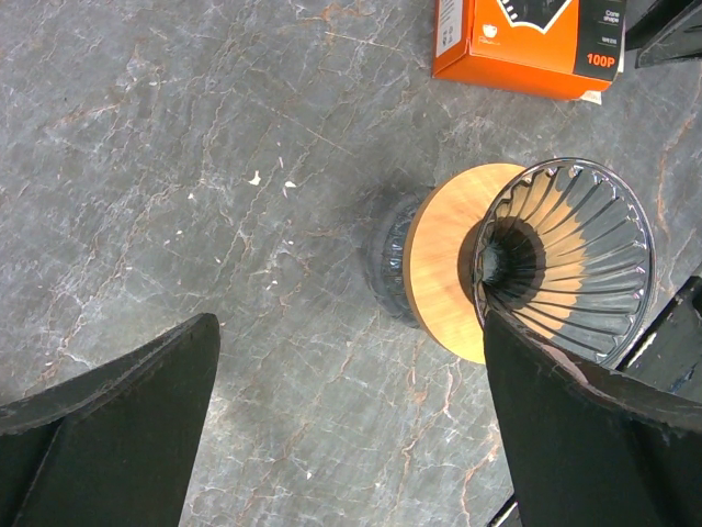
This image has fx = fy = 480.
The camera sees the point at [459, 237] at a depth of 27.3 centimetres.
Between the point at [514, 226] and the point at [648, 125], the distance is 27.1 centimetres.
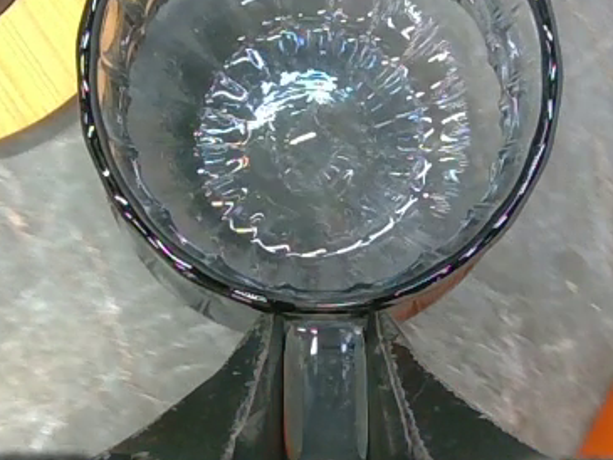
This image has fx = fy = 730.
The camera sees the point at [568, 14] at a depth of 23.3 centimetres.
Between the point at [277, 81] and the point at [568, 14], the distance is 13.9 centimetres.
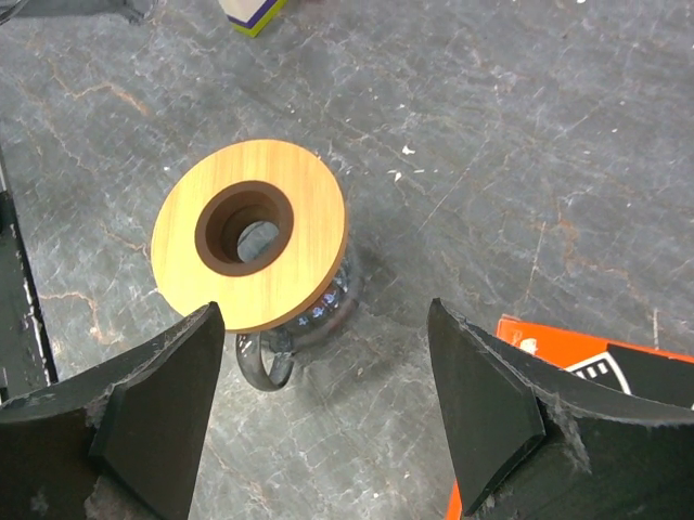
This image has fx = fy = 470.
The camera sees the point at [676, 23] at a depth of 38.0 centimetres.
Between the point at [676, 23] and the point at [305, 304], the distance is 37.8 centimetres.
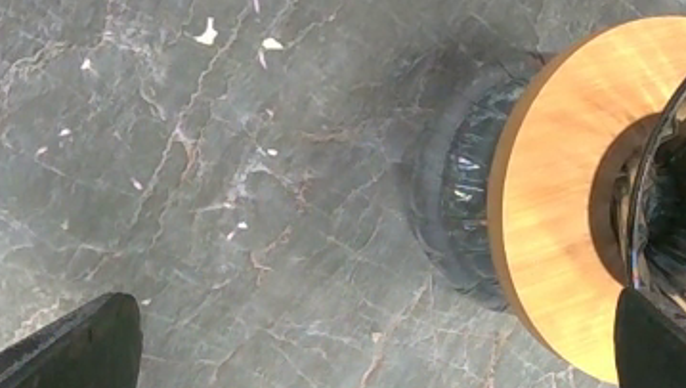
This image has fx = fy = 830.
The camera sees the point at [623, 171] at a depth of 25.1 centimetres.
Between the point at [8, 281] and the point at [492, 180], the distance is 18.3 centimetres.
